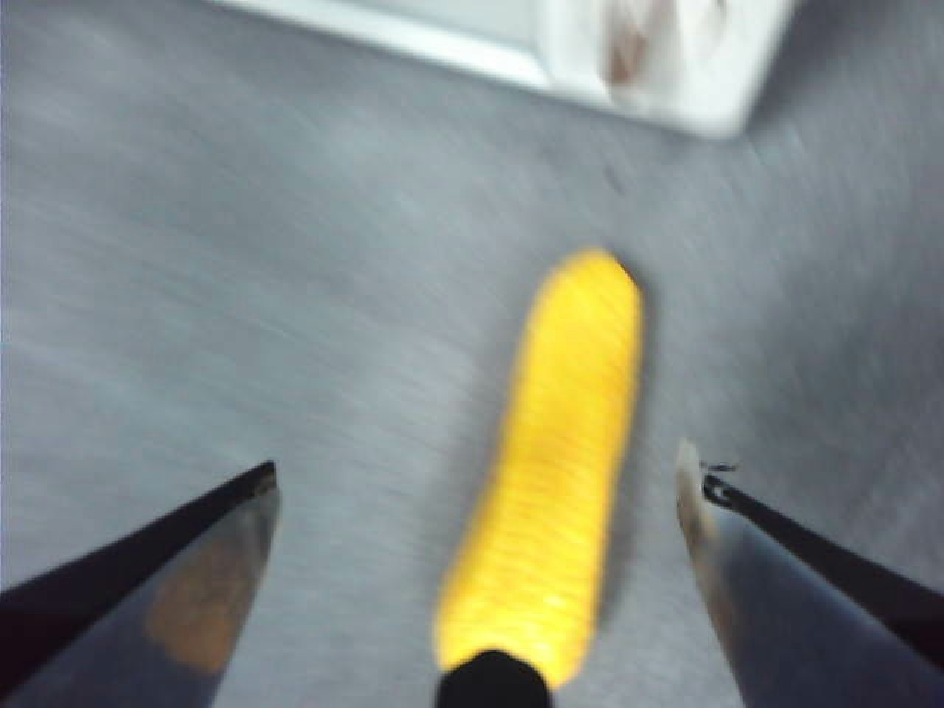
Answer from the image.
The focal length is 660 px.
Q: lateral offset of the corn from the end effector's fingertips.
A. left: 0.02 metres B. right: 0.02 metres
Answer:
B
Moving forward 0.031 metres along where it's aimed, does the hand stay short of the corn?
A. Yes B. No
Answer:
A
